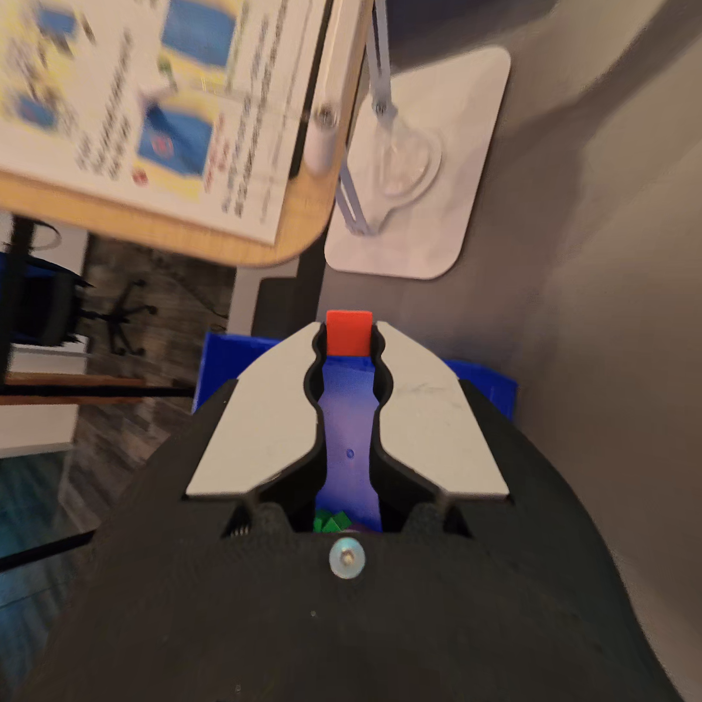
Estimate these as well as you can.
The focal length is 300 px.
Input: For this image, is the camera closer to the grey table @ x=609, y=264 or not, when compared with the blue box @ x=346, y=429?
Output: yes
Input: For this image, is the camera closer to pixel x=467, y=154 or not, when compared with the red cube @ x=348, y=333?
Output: no
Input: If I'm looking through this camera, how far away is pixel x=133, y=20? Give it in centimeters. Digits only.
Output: 15
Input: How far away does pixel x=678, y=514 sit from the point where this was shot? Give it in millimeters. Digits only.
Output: 188
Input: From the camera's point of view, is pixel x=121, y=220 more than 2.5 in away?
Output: yes
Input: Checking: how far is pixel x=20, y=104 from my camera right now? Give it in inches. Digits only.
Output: 5
